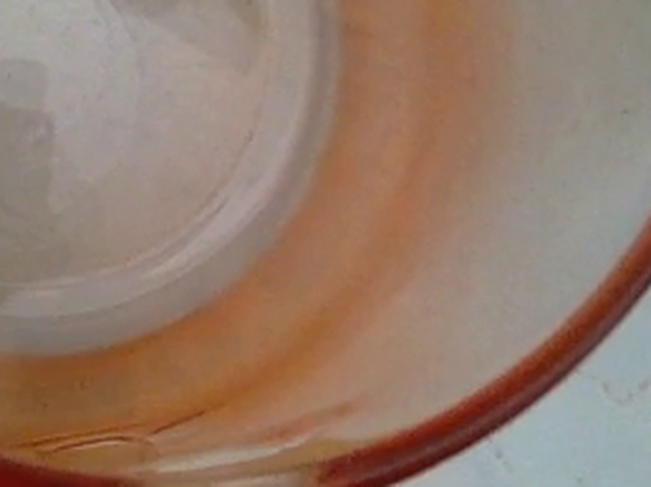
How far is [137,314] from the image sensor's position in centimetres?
13.4

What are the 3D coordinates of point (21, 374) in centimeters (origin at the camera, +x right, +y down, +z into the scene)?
(-4.0, 1.7, 12.7)

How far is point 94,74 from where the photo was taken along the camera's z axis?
131 millimetres

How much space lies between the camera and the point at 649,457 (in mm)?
178

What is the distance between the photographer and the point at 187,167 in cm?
13.6

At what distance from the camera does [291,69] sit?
0.465 feet

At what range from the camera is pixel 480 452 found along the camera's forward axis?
0.164m

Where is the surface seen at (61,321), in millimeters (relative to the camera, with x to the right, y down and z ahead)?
(-36, 11, 132)

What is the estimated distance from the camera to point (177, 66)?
0.136 metres

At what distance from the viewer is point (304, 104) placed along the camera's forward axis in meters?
0.143

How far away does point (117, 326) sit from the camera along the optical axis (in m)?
0.134
